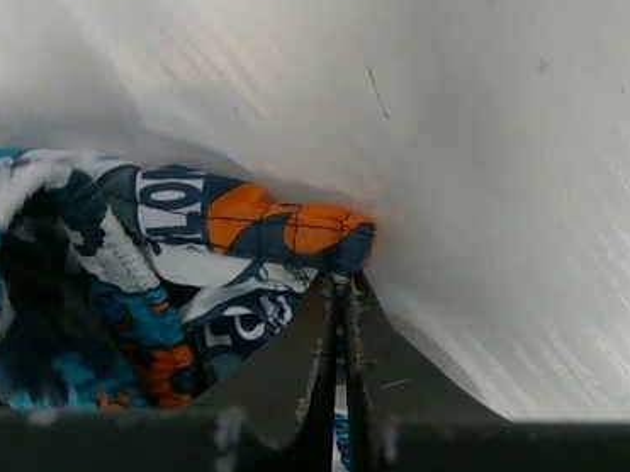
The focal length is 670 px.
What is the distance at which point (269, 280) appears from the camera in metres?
0.170

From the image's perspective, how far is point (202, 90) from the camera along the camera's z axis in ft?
0.606

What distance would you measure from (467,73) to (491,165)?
2.2 centimetres

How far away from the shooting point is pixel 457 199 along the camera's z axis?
0.530 feet

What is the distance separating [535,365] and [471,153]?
59 millimetres

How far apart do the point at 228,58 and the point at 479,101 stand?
0.068 meters

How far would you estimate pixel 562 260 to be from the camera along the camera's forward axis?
155 millimetres

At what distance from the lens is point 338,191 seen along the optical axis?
0.176 metres

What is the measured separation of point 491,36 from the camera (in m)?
0.144

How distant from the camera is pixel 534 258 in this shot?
158mm

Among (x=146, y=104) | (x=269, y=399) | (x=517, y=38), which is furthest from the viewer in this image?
(x=146, y=104)

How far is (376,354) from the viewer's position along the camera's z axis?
0.110 meters

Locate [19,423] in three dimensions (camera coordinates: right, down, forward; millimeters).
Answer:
(-16, 10, 36)

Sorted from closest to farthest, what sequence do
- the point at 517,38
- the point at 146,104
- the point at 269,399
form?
the point at 269,399 → the point at 517,38 → the point at 146,104

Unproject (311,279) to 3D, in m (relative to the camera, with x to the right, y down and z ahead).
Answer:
(-0.001, 0.011, 0.166)

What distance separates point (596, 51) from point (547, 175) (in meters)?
0.029

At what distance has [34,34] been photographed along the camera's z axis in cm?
20.5

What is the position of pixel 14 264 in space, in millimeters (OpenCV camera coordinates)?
(-78, 8, 174)

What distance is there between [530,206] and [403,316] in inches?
1.90

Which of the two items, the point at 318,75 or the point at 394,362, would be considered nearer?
the point at 394,362

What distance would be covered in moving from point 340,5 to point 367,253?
5.9 centimetres

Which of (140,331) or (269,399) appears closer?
(269,399)
